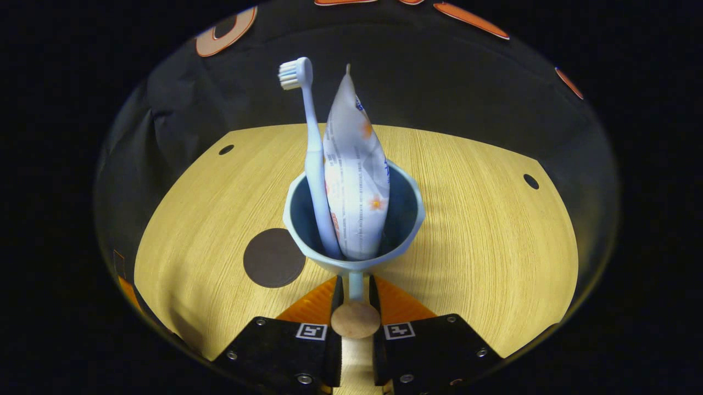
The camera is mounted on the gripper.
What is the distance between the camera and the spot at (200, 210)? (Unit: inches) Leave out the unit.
10.2
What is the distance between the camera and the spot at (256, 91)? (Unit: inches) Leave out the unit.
14.2
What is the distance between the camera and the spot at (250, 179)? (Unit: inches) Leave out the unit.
12.0
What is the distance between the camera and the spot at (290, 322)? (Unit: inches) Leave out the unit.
2.5
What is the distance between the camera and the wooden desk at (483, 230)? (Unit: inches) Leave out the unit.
8.5
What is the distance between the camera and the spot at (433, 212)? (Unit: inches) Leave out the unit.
9.5
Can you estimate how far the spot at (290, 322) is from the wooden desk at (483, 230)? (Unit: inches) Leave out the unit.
11.0
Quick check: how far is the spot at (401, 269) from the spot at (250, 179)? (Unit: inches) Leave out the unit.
12.5
